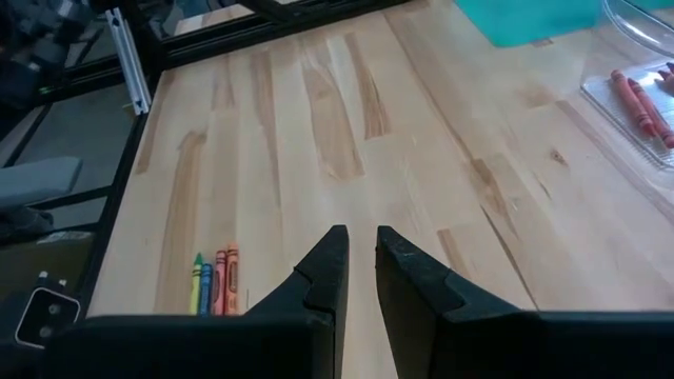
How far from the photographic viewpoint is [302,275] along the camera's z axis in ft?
0.239

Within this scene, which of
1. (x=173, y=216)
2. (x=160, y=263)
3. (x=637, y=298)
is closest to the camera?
(x=637, y=298)

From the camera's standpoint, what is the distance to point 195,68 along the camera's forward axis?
550 mm

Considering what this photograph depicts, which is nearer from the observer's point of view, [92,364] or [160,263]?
[92,364]

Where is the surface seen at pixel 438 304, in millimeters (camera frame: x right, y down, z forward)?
(19, 21, 62)

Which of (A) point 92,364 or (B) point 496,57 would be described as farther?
(B) point 496,57

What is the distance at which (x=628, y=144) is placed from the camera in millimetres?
299

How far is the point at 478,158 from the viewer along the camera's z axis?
324 mm

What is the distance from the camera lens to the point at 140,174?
411mm

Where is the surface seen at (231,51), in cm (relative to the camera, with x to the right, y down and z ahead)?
(-16.6, -22.5, 56.0)

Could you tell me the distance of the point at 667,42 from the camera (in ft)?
0.798

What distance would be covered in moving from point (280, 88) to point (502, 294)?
0.359 metres

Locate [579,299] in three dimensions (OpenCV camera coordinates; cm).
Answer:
(16.9, 7.6, 23.2)

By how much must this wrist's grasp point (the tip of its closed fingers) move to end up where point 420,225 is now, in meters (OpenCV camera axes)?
(0.064, 0.014, 0.183)

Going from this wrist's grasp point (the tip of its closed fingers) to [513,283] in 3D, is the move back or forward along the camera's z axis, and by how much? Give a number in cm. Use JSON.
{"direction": "forward", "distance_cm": 13.8}

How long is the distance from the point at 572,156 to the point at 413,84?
7.30 inches

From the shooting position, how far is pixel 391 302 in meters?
0.087

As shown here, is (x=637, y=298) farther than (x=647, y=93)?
No

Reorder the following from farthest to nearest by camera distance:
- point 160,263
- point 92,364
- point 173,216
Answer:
point 173,216
point 160,263
point 92,364

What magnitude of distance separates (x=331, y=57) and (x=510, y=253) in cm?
35.4

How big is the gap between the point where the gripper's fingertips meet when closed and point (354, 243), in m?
0.188

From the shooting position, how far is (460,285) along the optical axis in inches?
2.71

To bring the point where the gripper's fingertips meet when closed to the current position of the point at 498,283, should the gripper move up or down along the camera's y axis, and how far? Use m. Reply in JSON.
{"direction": "down", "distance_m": 0.052}

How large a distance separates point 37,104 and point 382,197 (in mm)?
623

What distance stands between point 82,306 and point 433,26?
525mm

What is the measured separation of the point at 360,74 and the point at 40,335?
0.413 metres

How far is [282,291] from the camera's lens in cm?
6.6
